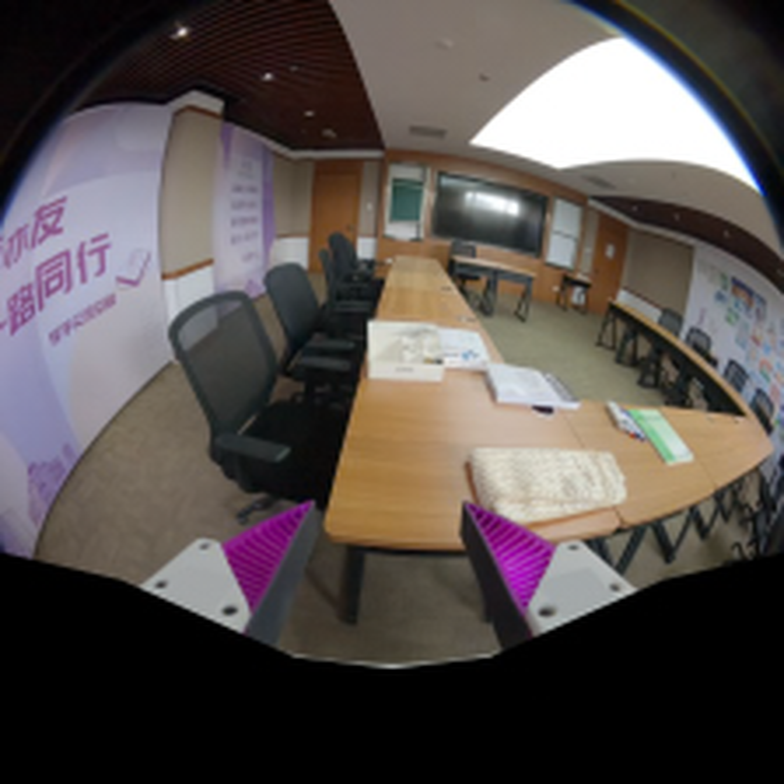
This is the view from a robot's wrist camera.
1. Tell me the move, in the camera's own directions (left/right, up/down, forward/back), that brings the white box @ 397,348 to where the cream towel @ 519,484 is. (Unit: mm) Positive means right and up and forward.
221, -302, -403
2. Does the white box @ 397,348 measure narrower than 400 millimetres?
Yes
